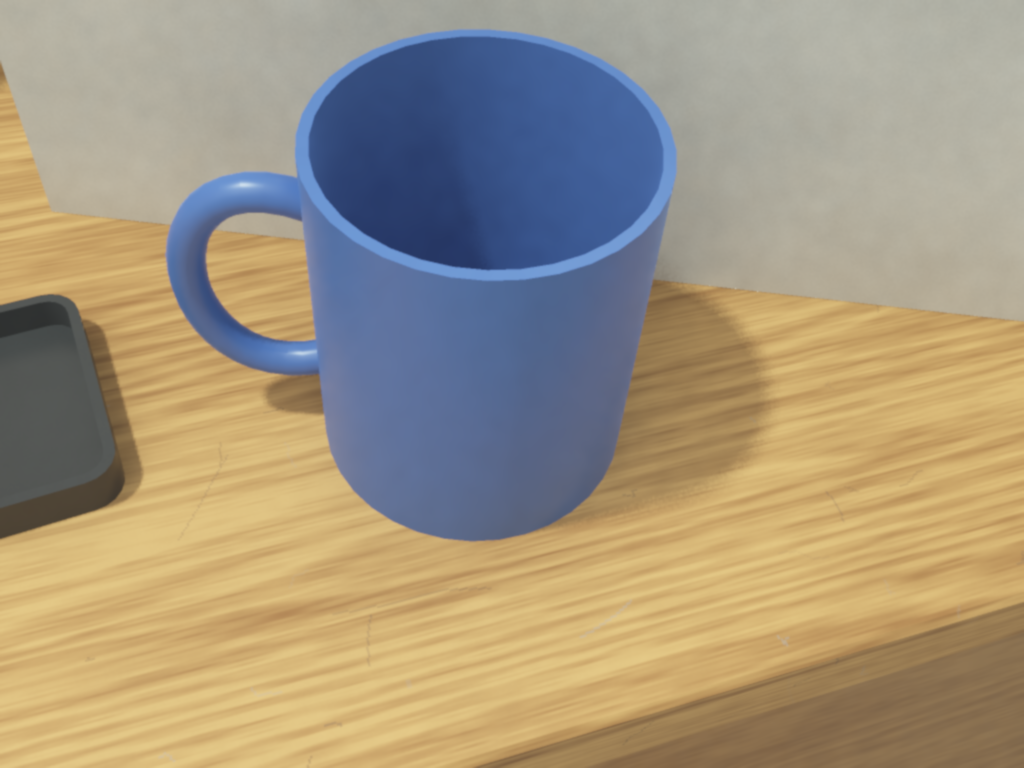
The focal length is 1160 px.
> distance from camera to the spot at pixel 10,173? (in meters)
~0.404 m
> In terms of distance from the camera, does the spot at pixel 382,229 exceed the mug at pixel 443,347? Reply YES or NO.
YES
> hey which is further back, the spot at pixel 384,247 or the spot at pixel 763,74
The spot at pixel 763,74
